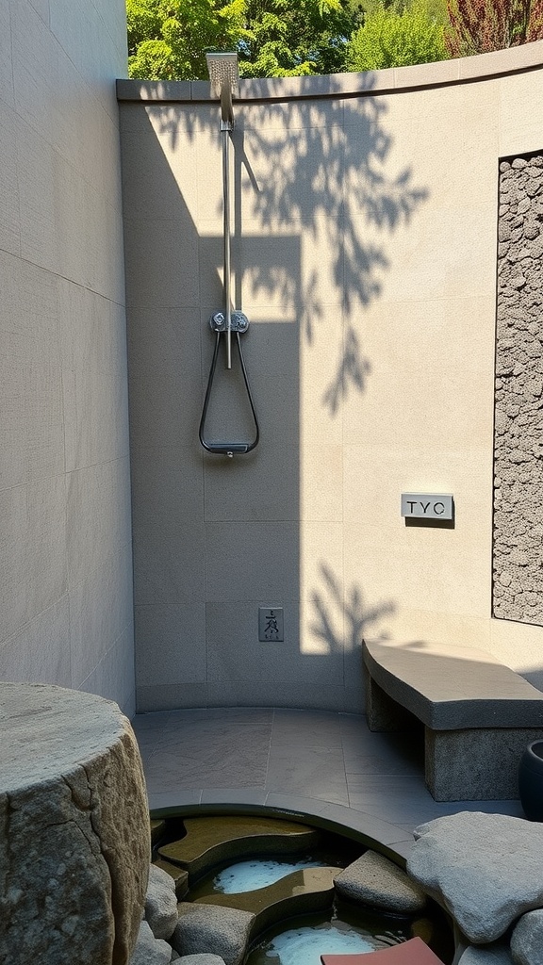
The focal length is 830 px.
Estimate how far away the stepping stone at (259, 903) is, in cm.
224.4
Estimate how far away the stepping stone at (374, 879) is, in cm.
224.4
